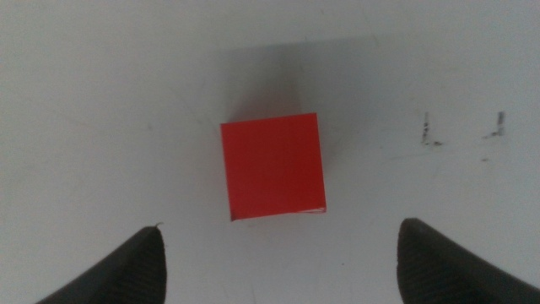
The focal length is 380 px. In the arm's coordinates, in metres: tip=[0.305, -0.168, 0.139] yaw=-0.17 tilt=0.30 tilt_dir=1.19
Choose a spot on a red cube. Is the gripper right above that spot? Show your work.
Red cube: pixel (272, 165)
Spot straight below the gripper: (272, 199)
Gap right in the image ~ 0.001 m
Gap up in the image ~ 0.016 m
Image right, in the arm's axes = (cos(yaw), sin(yaw)) = (cos(-0.17), sin(-0.17)) = (0.986, -0.169)
Image up, in the arm's axes = (-sin(yaw), cos(yaw)) = (0.169, 0.986)
Move = gap right * image right + gap up * image up = 0.001 * (0.986, -0.169) + 0.016 * (0.169, 0.986) = (0.004, 0.016) m
New position = tip + move = (0.305, -0.168) + (0.004, 0.016) = (0.309, -0.152) m
Distance to move = sqrt(0.004**2 + 0.016**2) = 0.016 m
Lined up (within 0.02 m)? 0.016 < 0.02, so yes
